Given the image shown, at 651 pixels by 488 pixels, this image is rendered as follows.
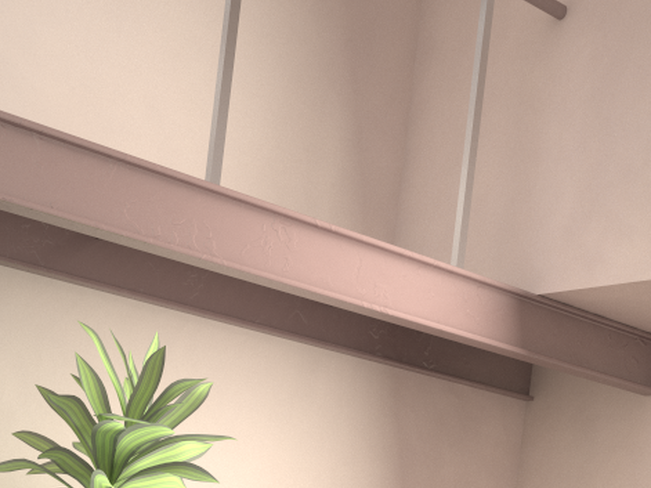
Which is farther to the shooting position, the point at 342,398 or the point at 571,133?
the point at 342,398

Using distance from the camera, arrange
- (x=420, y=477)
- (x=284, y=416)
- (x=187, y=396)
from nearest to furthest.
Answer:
(x=187, y=396), (x=284, y=416), (x=420, y=477)

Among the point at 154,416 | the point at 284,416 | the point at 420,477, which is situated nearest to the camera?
the point at 154,416

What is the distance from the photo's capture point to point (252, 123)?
15.3 feet

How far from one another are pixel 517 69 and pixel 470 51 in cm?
30

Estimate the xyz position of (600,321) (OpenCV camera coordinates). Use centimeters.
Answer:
(94, 25, 437)

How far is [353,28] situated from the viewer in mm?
4965

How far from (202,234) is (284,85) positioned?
132cm

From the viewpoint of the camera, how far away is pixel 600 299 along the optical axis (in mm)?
4136

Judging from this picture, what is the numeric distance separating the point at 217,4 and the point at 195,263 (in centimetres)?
136

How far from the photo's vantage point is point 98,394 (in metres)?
3.38

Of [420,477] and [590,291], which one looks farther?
[420,477]

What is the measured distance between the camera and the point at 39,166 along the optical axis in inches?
131

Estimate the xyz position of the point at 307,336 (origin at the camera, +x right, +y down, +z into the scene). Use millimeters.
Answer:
(-67, 320, 4531)

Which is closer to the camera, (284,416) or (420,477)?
(284,416)

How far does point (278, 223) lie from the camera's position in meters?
3.70

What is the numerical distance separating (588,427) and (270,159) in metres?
1.52

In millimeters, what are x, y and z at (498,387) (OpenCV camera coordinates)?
(671, 544, 4973)

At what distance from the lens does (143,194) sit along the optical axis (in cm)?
347

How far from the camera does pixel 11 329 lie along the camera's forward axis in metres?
3.96

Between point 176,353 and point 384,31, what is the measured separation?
1551mm

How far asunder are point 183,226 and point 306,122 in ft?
4.45

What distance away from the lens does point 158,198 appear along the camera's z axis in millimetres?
3498
